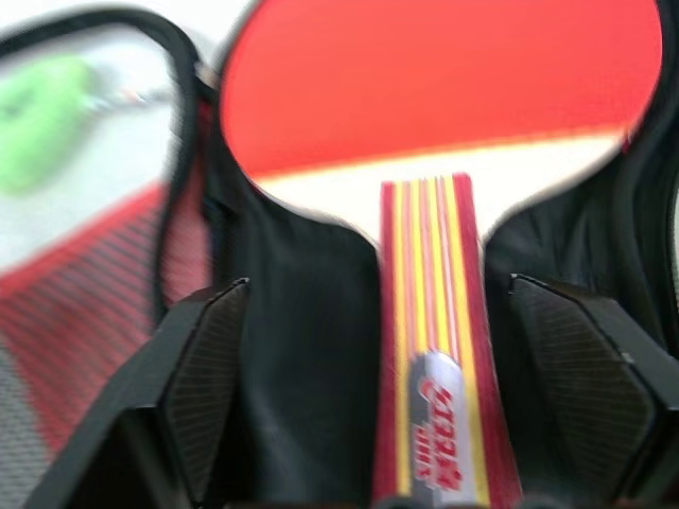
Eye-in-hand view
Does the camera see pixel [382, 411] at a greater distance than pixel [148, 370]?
yes
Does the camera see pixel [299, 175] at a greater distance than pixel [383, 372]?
yes
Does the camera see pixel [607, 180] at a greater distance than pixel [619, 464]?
yes
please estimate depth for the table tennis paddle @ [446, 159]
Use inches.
5.1 inches
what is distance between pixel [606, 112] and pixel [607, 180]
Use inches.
0.9 inches
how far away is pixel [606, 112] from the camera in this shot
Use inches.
4.9 inches
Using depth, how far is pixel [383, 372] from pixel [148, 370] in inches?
2.3 inches
